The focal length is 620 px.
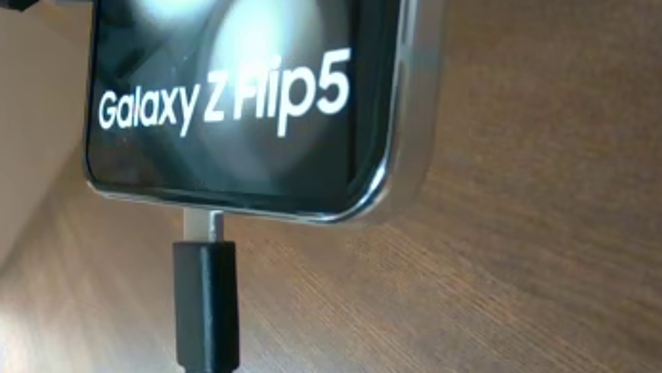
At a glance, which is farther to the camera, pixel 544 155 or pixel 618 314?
pixel 544 155

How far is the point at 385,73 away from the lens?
0.215 feet

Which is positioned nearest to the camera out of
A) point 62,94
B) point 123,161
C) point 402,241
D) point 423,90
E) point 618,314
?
point 423,90

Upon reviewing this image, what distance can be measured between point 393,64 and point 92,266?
0.59 metres

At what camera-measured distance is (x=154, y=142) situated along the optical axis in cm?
9.2

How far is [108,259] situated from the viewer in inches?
22.85

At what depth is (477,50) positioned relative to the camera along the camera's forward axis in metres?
0.39

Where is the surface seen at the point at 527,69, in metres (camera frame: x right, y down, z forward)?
(0.101, -0.061, 0.355)

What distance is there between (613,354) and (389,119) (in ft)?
0.75

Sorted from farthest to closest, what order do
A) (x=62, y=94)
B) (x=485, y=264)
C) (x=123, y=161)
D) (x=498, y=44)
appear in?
(x=62, y=94) > (x=498, y=44) > (x=485, y=264) > (x=123, y=161)

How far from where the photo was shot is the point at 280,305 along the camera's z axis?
391 millimetres

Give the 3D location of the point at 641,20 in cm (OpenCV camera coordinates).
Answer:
(14.3, -7.7, 32.4)

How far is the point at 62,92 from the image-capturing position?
0.76 meters

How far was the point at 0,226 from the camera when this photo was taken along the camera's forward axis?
77.8cm

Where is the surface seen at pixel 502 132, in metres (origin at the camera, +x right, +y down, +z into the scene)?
(0.086, -0.027, 0.344)

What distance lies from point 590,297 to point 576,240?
27mm

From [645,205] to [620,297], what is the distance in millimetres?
40

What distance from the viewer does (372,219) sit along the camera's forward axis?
2.71 inches

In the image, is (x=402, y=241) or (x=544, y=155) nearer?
(x=544, y=155)

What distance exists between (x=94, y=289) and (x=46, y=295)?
11.5cm

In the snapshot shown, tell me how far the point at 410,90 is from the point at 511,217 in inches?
10.34

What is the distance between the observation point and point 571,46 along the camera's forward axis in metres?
0.34
